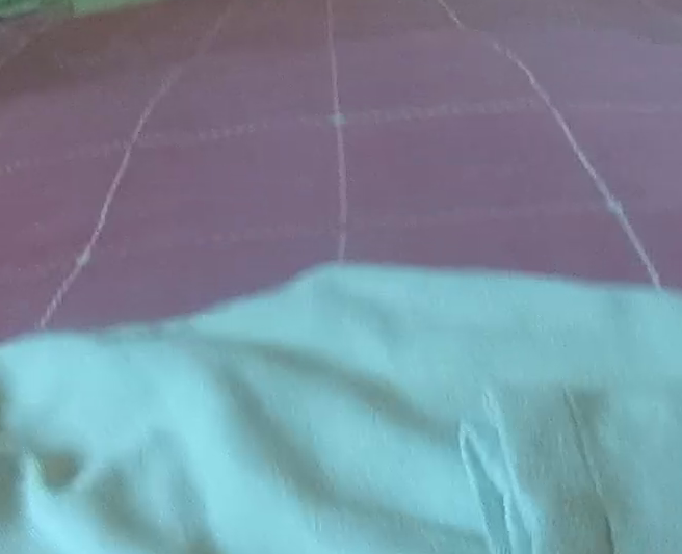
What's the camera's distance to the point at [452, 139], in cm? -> 51.5 centimeters
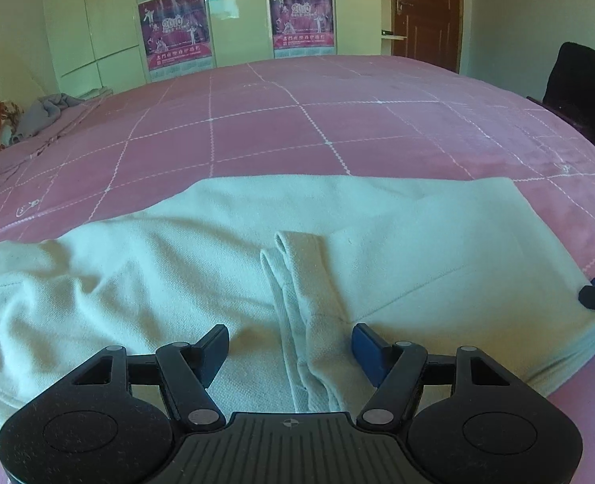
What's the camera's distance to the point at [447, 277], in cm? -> 17.9 centimeters
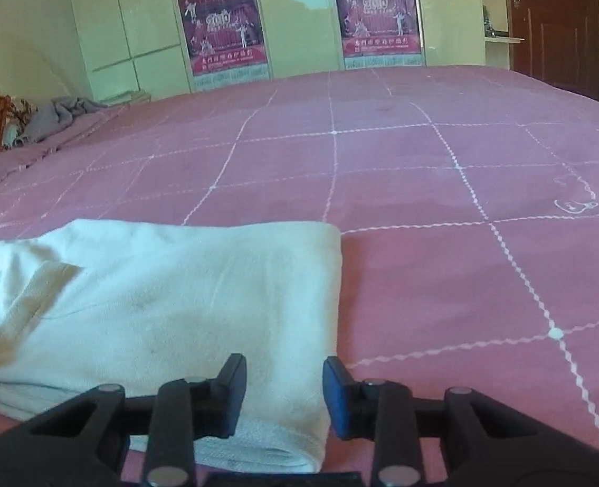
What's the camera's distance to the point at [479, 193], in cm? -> 36.5 centimeters
